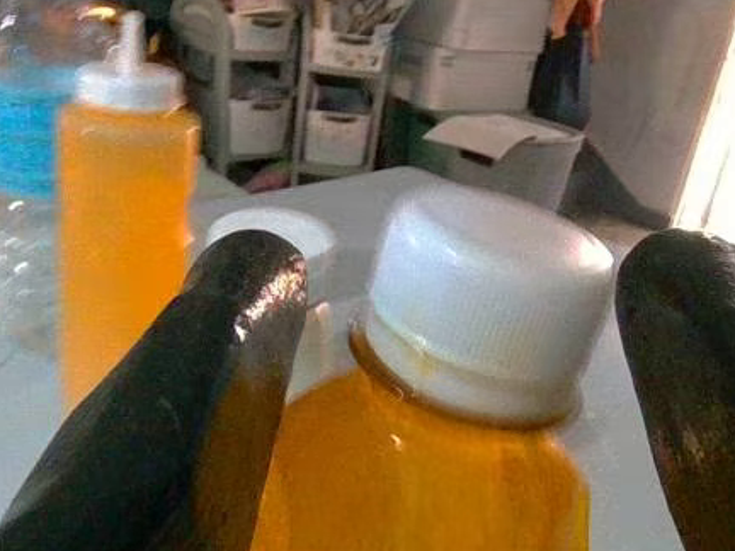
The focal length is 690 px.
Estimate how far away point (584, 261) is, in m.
0.085
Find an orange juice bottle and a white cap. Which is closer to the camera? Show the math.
Orange juice bottle: at (126, 142), depth ≈ 26.4 cm
White cap: at (490, 289), depth ≈ 8.0 cm
Comparison: 8.0 < 26.4
Closer: white cap
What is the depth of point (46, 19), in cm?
32.1
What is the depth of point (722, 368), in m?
0.070
